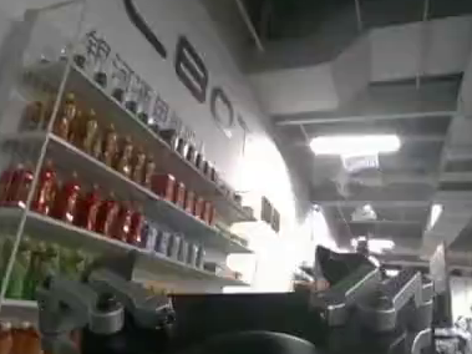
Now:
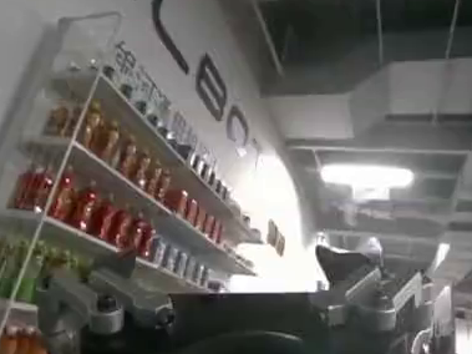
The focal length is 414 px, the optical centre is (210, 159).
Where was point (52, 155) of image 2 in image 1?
[30, 149]
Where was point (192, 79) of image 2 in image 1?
[170, 62]
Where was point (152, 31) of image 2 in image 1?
[125, 17]
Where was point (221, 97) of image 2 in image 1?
[202, 79]
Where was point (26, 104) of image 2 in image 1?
[0, 101]
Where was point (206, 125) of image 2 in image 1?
[188, 107]
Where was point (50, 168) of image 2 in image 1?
[29, 163]
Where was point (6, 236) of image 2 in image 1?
out of view
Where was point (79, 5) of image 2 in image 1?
out of view
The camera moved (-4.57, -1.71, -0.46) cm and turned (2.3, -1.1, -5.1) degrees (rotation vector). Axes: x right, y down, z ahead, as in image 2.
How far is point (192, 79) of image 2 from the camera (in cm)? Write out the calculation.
Match in image 1: (170, 62)
Lens distortion: small
Corrected for the turn = (170, 62) rotated by (-2.3, 1.1, 5.1) degrees = (186, 77)
Disparity in x = 186 − 192 = -6 px, too small to triangulate
Estimated depth ≈ 330.1 cm
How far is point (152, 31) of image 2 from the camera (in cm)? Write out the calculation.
Match in image 1: (125, 17)
Lens distortion: small
Corrected for the turn = (125, 17) rotated by (-2.3, 1.1, 5.1) degrees = (146, 29)
Disparity in x = 146 − 152 = -6 px, too small to triangulate
Estimated depth ≈ 279.3 cm
